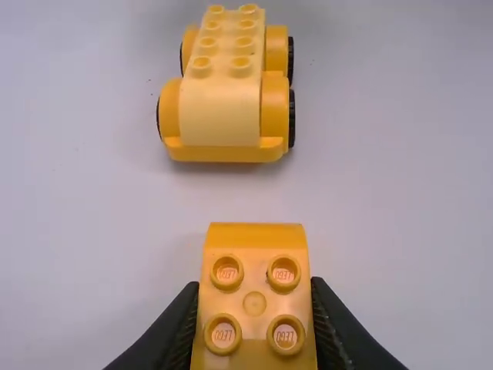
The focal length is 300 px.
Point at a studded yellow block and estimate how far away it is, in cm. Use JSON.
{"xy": [254, 316], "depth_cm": 7.8}
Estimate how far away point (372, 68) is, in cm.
18.8
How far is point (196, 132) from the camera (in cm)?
12.1
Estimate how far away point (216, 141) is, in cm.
12.3
